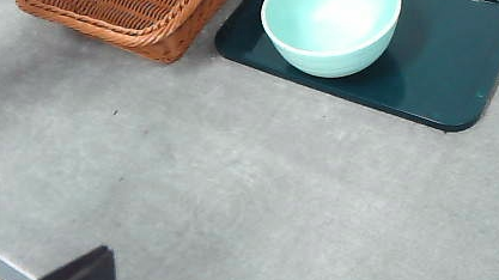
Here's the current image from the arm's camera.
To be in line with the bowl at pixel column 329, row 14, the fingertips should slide 16 millimeters to the right.
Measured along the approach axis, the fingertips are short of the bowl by 407 millimeters.
